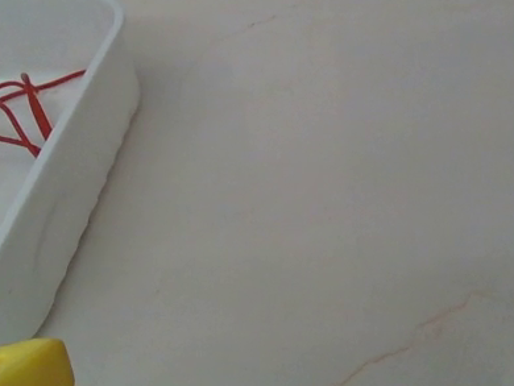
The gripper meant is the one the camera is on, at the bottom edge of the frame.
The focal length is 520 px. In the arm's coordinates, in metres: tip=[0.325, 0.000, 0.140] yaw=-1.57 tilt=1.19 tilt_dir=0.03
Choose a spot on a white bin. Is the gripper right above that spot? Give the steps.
White bin: at (74, 198)
Where the gripper would land: below the picture
Offset right in the picture ≈ -0.135 m
Offset up in the picture ≈ 0.128 m
Picture right, in the arm's axes = (cos(yaw), sin(yaw)) = (cos(-1.57), sin(-1.57)) = (0.001, -1.000)
Picture up, in the arm's axes = (-sin(yaw), cos(yaw)) = (1.000, 0.001)
Move = offset right × picture right + offset up × picture up = -0.135 × (0.001, -1.000) + 0.128 × (1.000, 0.001) = (0.128, 0.135) m
Goal = tip + move = (0.325, 0.000) + (0.128, 0.135) = (0.453, 0.135) m
Length of the move = √(0.128² + 0.135²) = 0.186 m
Lined up (within 0.02 m)? 0.186 ≥ 0.02, so no
